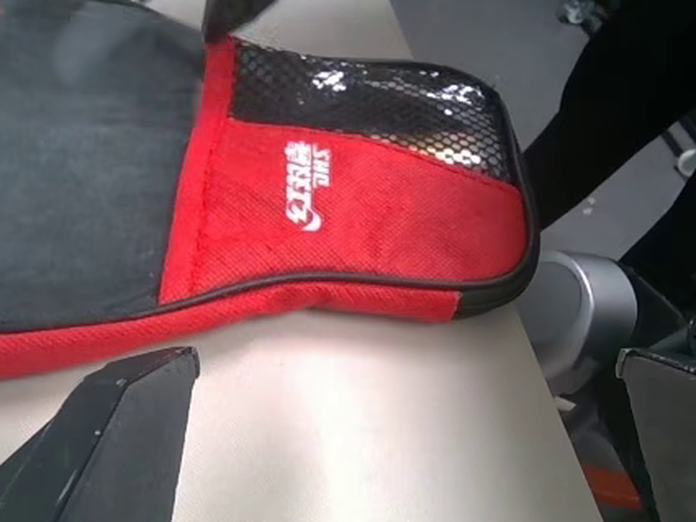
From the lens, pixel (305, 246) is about 0.182m away.
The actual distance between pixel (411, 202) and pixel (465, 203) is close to 0.019m.
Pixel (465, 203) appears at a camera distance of 0.210m.
